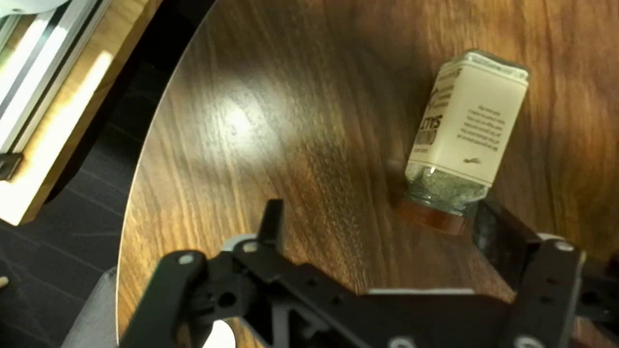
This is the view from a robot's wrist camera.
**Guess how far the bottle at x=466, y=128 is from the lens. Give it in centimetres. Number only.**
20.2

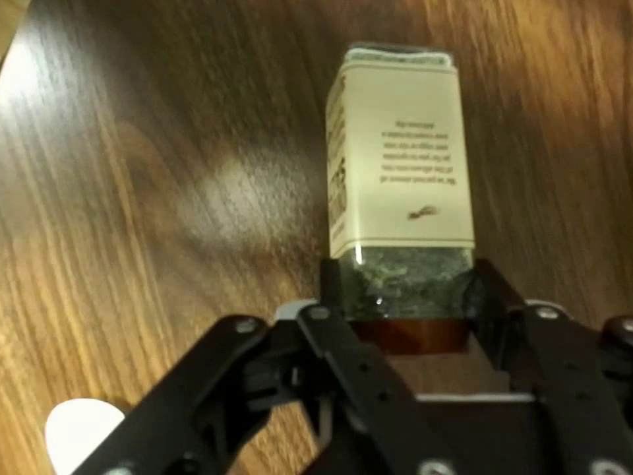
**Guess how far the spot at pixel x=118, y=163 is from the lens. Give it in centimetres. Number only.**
20.9

